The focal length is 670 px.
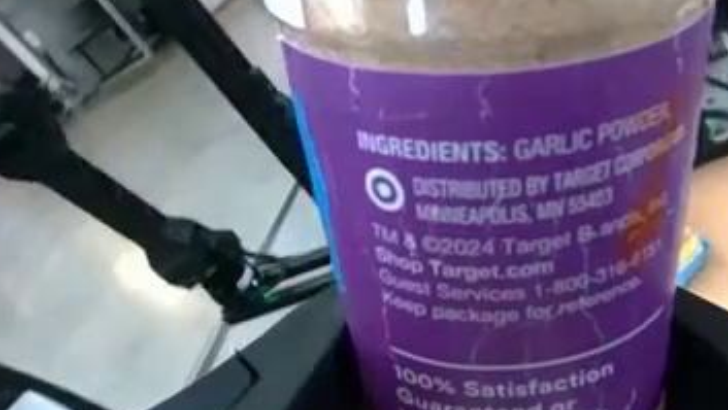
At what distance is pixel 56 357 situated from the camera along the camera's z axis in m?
3.772

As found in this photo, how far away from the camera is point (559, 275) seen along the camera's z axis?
65mm

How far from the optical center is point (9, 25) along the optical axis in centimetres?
509.4

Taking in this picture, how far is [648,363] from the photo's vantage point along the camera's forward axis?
76mm

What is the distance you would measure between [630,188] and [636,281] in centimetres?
1.2

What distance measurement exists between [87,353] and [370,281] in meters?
3.852

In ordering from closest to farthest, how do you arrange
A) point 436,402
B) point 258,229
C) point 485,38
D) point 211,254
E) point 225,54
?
point 485,38 < point 436,402 < point 225,54 < point 211,254 < point 258,229

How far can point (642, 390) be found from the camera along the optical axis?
7.7cm

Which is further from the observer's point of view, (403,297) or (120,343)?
(120,343)

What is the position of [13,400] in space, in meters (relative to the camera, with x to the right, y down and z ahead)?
(-0.674, 0.379, 1.368)

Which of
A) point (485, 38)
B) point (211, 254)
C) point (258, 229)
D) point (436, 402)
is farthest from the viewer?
point (258, 229)

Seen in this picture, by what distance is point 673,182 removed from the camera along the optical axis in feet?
0.219

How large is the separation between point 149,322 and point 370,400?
3.532 metres

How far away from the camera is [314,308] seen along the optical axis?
0.090 m

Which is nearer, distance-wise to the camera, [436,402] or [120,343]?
[436,402]

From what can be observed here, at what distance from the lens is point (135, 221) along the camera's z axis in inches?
34.58

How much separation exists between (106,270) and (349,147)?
4.596m

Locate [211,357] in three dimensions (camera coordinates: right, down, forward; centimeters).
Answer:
(-61.3, 62.2, 281.1)

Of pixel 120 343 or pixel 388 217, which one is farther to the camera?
pixel 120 343

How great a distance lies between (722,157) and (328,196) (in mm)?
653

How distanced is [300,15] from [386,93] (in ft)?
0.037

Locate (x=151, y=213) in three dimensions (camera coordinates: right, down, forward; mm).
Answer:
(-271, 10, 893)

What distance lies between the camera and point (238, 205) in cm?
378.0
